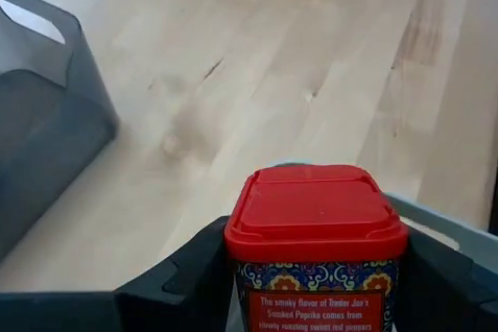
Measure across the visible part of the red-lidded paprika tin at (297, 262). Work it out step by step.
Actual span: about 3.7 cm
Edges: (236, 262), (398, 262)
Apparent span = 398 - 236 = 162 px
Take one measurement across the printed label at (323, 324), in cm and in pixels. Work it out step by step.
Actual span: about 3.2 cm
Edges: (250, 324), (380, 324)
Apparent span = 380 - 250 = 130 px
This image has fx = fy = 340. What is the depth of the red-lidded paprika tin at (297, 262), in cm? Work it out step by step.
Depth = focal length * actual span / apparent span = 340 * 3.7 / 162 = 7.8 cm
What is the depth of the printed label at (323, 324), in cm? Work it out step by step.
Depth = focal length * actual span / apparent span = 340 * 3.2 / 130 = 8.4 cm
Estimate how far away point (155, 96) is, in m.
0.265
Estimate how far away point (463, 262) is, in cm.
7.3
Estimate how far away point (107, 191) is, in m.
0.232
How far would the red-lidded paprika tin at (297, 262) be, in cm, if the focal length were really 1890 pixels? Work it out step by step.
Depth = focal length * actual span / apparent span = 1890 * 3.7 / 162 = 43.2 cm
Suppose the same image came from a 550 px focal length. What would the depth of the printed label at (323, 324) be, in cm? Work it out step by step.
Depth = focal length * actual span / apparent span = 550 * 3.2 / 130 = 13.5 cm
